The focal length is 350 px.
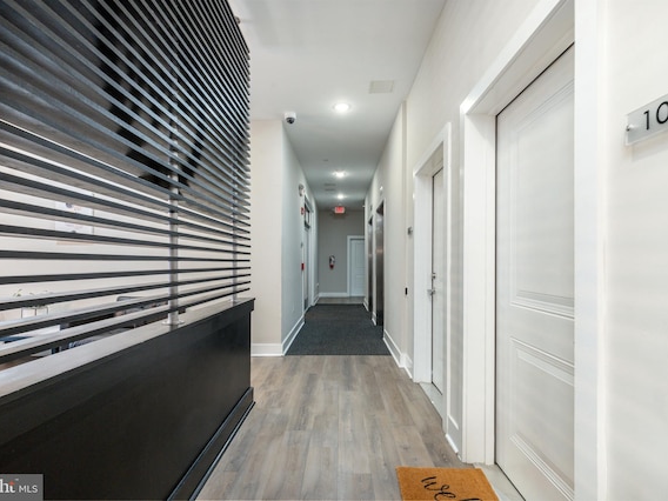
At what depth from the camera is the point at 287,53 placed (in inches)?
116

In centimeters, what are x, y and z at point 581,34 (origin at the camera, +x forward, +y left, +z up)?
(104, -74, 64)

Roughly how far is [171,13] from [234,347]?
72.8 inches

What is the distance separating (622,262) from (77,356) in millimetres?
1522

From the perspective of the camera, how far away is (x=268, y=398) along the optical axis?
115 inches

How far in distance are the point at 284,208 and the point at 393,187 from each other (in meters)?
1.42

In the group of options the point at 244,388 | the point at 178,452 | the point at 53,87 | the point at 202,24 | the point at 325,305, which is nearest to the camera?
the point at 53,87

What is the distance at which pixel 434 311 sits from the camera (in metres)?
3.13

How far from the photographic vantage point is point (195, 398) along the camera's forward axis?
1.72 m

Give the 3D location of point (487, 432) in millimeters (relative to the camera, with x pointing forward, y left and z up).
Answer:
(1917, -837, -990)

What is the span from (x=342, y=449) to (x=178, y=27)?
2.36 meters

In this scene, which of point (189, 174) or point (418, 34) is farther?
point (418, 34)

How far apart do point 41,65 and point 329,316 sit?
263 inches

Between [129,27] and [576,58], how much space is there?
4.81ft

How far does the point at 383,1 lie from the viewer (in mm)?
2356

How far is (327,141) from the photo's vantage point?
5013 millimetres

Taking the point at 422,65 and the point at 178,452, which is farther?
the point at 422,65

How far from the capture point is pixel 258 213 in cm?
435

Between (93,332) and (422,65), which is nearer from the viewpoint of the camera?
(93,332)

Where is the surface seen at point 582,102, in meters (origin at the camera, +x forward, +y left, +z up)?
(1.04, -0.74, 0.44)

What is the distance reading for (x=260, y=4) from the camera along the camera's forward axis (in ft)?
7.89

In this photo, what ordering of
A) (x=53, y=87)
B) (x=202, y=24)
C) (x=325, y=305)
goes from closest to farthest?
(x=53, y=87)
(x=202, y=24)
(x=325, y=305)

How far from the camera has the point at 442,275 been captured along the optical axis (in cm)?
265
